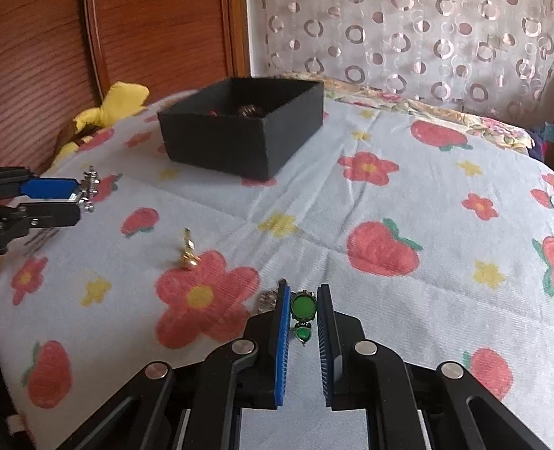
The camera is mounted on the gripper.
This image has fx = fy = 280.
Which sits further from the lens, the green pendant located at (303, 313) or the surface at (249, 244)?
The surface at (249, 244)
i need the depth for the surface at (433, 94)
Roughly 161.3cm
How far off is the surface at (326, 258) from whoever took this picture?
Roughly 17.0cm
